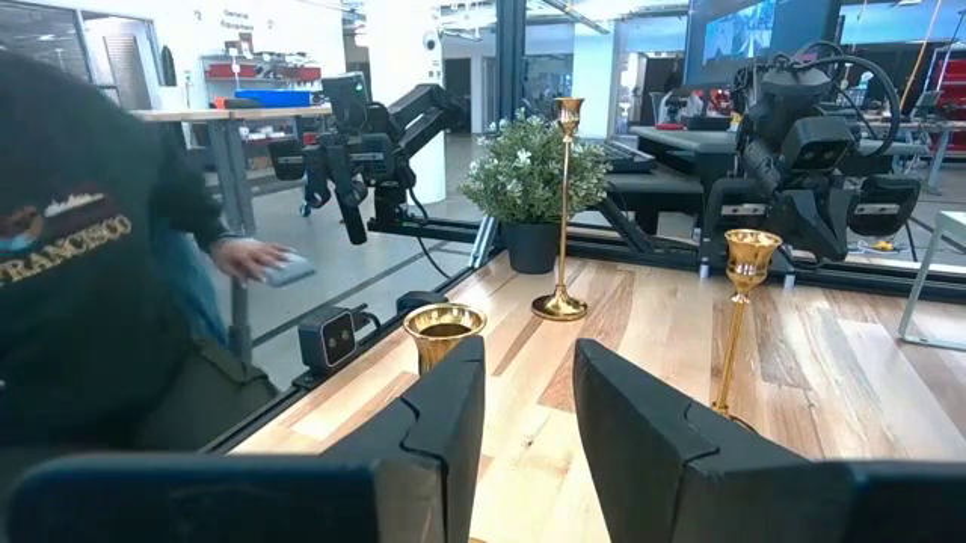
hand lined up w/ the gold cup at <441, 323> to within 30 millimetres? Answer yes or no.
No

If the hand keeps moving straight where it points, how far until the fingertips are level with the gold cup at <441, 323>?
88 millimetres

